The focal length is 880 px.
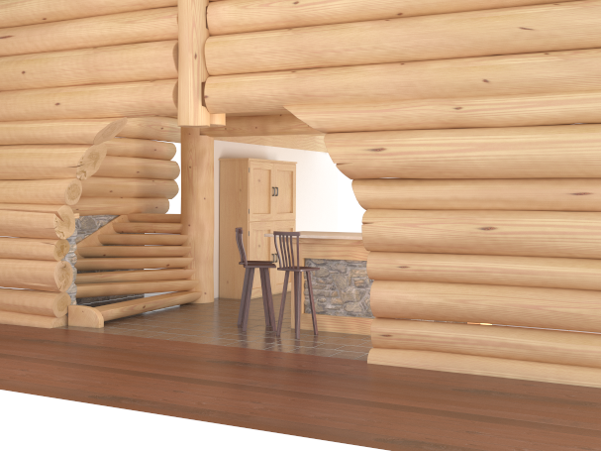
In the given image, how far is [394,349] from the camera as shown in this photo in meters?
9.40

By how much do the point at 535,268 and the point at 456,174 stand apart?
3.98 ft

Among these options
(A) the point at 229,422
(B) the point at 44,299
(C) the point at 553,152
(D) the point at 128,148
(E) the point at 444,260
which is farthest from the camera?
(D) the point at 128,148

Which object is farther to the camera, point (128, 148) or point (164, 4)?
point (128, 148)

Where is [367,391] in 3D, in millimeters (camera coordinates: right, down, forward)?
(605, 1497, 8051)

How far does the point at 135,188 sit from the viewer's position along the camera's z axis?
1489cm

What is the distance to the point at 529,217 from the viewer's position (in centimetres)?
874

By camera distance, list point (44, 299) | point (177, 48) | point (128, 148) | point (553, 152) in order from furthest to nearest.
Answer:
point (128, 148), point (44, 299), point (177, 48), point (553, 152)

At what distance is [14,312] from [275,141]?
6.81 m

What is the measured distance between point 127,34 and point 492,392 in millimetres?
6189

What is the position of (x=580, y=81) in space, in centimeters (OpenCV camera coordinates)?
(265, -137, 849)

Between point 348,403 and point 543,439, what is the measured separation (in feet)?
5.50

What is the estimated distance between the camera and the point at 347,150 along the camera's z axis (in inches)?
373

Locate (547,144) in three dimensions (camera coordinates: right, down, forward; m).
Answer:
(2.36, -0.78, 8.57)

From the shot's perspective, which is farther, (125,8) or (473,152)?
(125,8)

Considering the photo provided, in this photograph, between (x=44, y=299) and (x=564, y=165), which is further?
(x=44, y=299)

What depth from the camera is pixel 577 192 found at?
8.58 meters

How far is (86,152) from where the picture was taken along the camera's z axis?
1131cm

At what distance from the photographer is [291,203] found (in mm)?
16385

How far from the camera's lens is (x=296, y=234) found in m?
10.9

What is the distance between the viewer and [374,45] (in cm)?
938

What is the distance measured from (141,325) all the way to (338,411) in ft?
17.0

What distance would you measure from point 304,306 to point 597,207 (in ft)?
14.5
